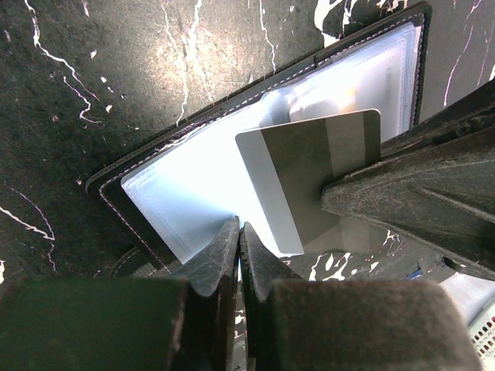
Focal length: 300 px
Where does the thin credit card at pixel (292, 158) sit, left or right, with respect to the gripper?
right
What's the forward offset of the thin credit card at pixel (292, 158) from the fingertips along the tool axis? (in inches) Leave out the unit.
0.3
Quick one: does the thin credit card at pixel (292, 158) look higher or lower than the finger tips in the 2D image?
higher
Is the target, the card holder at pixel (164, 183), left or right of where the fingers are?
left
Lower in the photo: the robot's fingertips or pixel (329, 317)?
pixel (329, 317)
